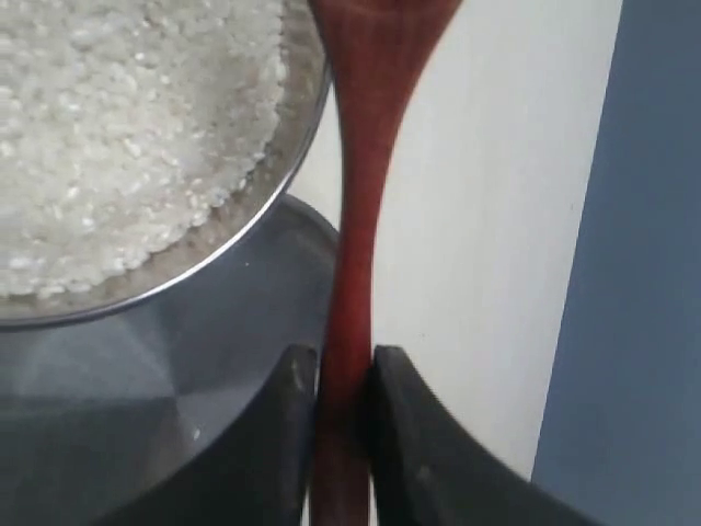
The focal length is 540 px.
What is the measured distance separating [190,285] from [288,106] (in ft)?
0.33

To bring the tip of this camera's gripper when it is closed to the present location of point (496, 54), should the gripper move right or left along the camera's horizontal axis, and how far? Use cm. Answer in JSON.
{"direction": "right", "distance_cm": 9.1}

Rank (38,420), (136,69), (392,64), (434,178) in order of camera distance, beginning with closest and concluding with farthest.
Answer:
(392,64) < (136,69) < (38,420) < (434,178)

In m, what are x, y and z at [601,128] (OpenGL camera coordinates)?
(0.223, 0.099, -0.481)

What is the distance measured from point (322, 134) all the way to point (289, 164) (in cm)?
10.2

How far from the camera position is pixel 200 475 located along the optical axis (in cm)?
6.9

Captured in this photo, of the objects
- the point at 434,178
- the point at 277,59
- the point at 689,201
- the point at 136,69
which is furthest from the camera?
the point at 689,201

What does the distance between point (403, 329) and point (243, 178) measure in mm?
222

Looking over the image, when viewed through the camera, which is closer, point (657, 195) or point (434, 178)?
point (434, 178)

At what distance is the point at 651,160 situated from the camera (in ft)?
1.53

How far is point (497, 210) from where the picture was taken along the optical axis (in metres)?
0.40

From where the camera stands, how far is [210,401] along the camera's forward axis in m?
0.25

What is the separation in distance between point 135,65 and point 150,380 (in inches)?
5.63

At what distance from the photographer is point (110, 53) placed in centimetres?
12.8

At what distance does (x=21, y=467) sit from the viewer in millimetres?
198

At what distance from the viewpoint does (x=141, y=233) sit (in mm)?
142

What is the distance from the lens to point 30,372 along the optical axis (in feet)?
0.62

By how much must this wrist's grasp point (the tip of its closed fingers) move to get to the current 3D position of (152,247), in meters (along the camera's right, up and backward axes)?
(-0.052, 0.030, -0.026)

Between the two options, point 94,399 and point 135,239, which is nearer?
point 135,239

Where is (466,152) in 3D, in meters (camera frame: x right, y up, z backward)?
(0.074, 0.056, -0.343)

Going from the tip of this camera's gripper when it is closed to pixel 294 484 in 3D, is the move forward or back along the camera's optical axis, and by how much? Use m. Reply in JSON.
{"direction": "back", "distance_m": 0.045}

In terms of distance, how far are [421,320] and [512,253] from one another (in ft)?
0.37

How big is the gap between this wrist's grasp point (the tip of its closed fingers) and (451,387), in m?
0.34

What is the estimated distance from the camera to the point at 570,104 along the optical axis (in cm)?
42.2

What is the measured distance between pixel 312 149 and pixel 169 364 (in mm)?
115

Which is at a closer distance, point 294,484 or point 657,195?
point 294,484

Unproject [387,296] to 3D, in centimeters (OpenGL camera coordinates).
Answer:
(2.3, -3.4, -33.1)
